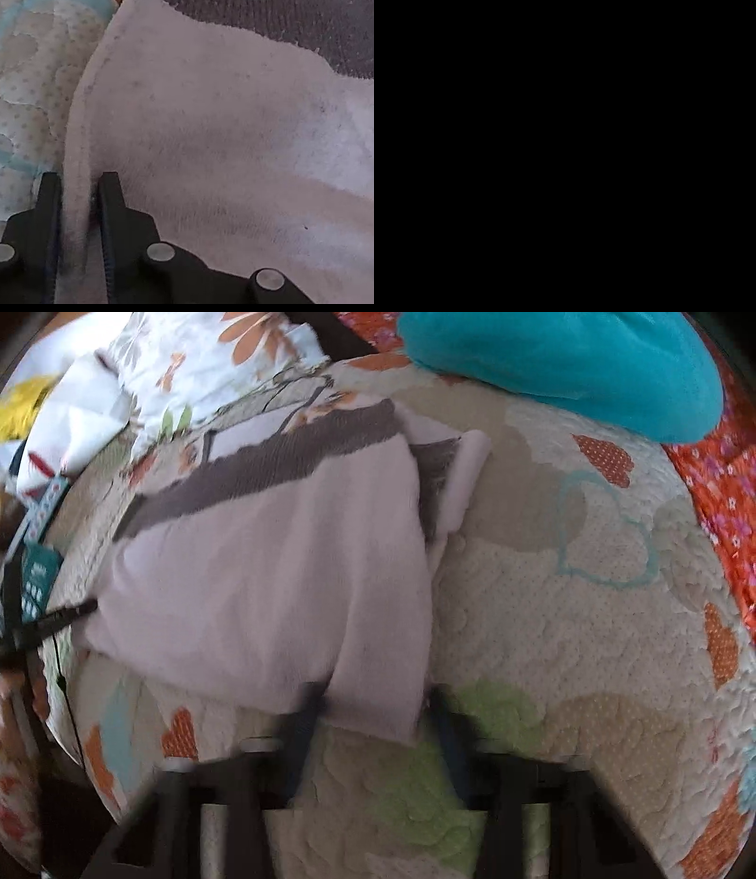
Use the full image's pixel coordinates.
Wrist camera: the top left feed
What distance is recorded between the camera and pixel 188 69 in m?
0.140

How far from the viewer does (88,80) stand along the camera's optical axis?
12.6 centimetres

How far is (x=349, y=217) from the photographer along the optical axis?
0.158 m

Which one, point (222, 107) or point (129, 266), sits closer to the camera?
point (129, 266)

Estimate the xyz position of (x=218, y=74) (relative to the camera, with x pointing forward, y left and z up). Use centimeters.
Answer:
(14.5, -1.3, 3.1)

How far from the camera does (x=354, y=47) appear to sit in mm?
193

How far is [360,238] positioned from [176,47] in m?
0.126

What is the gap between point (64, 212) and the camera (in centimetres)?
11.2

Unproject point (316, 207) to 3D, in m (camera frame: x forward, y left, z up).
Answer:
(0.151, -0.059, -0.026)

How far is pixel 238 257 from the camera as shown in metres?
0.133

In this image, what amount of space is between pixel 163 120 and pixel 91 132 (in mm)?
27

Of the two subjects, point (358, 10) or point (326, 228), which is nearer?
point (326, 228)

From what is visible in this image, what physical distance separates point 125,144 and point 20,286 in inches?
2.66

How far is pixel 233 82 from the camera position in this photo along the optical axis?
5.75 inches

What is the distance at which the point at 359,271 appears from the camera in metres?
0.156

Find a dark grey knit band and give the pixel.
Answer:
(304, 9)

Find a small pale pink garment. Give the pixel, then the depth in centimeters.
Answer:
(275,131), 15.0 centimeters

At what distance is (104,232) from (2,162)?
1.96 inches

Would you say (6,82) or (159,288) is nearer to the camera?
(159,288)
